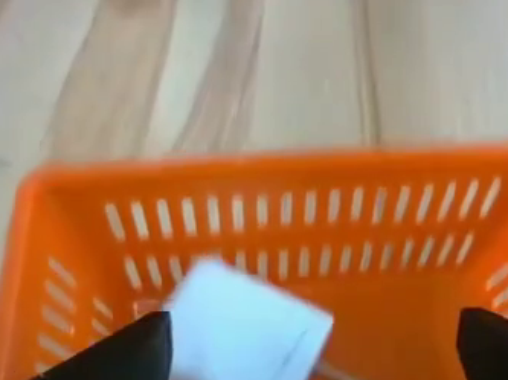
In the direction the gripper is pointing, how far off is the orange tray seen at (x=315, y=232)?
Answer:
To be level with the orange tray seen at (x=315, y=232), the gripper must still advance 2.0 in.
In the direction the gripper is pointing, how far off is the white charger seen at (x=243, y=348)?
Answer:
To be level with the white charger seen at (x=243, y=348), the gripper must still advance 0.9 in.
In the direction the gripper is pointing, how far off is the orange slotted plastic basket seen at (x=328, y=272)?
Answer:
To be level with the orange slotted plastic basket seen at (x=328, y=272), the gripper must still advance 2.5 in.
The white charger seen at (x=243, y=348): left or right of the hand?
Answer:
To bring the tool in line with the white charger seen at (x=243, y=348), nudge it left.
